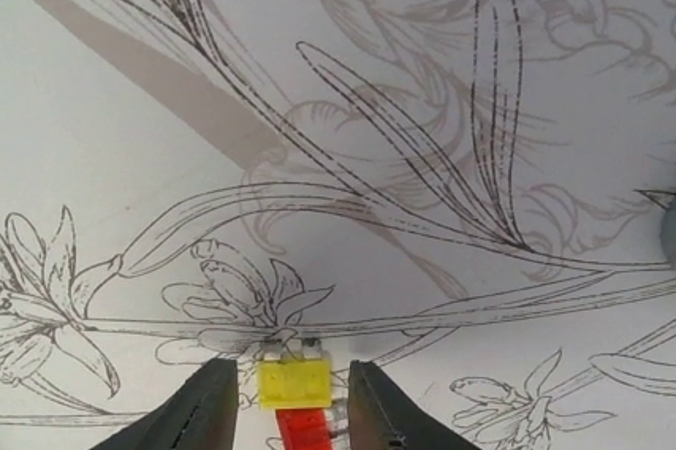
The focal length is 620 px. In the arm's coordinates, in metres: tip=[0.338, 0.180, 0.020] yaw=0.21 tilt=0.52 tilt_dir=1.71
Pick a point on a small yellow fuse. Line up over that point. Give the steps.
Small yellow fuse: pixel (290, 382)
Going straight down, the gripper lands at: (277, 354)
Error right in the image ≈ 0.003 m
Error up in the image ≈ -0.007 m
Image right, in the arm's axes = (cos(yaw), sin(yaw)) = (cos(0.21), sin(0.21)) = (0.978, 0.208)
Image up, in the arm's axes = (-sin(yaw), cos(yaw)) = (-0.208, 0.978)
Move = error right × image right + error up × image up = 0.003 × (0.978, 0.208) + (-0.007) × (-0.208, 0.978) = (0.004, -0.006) m
Target = tip + move = (0.338, 0.180) + (0.004, -0.006) = (0.342, 0.174) m
Length of the move = √(0.004² + (-0.006)²) = 0.007 m
Lined up before moving (within 0.02 m)? 0.007 < 0.02, so yes
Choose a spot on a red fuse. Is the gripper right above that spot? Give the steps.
Red fuse: pixel (304, 427)
Going straight down, the gripper lands at: (277, 354)
Error right in the image ≈ 0.007 m
Error up in the image ≈ -0.021 m
Image right, in the arm's axes = (cos(yaw), sin(yaw)) = (cos(0.21), sin(0.21)) = (0.978, 0.208)
Image up, in the arm's axes = (-sin(yaw), cos(yaw)) = (-0.208, 0.978)
Move = error right × image right + error up × image up = 0.007 × (0.978, 0.208) + (-0.021) × (-0.208, 0.978) = (0.011, -0.019) m
Target = tip + move = (0.338, 0.180) + (0.011, -0.019) = (0.349, 0.161) m
Length of the move = √(0.011² + (-0.019)²) = 0.022 m
Lined up (within 0.02 m)? 0.022 ≥ 0.02, so no
